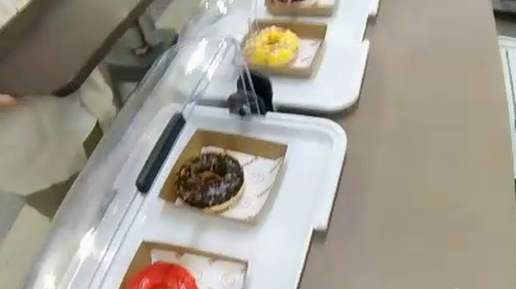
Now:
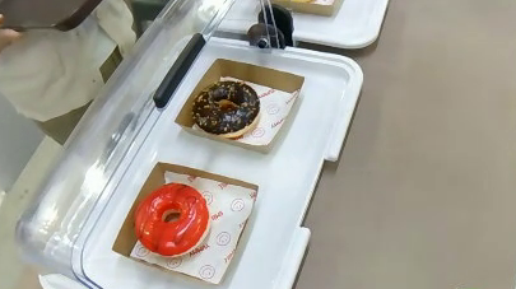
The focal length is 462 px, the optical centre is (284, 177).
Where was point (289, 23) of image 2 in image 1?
[268, 89]
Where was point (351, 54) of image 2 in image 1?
[332, 116]
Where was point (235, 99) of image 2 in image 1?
[218, 171]
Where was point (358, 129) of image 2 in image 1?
[345, 193]
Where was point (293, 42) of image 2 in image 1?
[274, 107]
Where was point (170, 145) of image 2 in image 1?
[154, 222]
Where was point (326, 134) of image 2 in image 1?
[313, 202]
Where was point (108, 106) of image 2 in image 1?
[90, 190]
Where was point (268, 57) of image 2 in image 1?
[249, 125]
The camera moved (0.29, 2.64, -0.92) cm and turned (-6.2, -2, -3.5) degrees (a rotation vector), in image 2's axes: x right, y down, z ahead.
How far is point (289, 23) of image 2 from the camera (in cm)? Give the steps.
Same point in image 1: (268, 89)
Lens distortion: too large to triangulate
Depth ≈ 65.9 cm
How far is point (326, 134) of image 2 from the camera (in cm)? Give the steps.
Same point in image 1: (313, 202)
Lens distortion: small
Corrected for the turn = (313, 202) rotated by (6.2, 2, 3.5) degrees = (329, 154)
Shift in y = 154 - 134 = 20 px
Pixels from centre = 154 - 177 = -23 px
Depth = (focal length × move down - pixels from centre × move ahead) / shift = (462 × 2.64 - (-23) × (-0.92)) / 20 = (1219.68 - 21.16) / 20 = 1198.52 / 20 = 59.9 cm
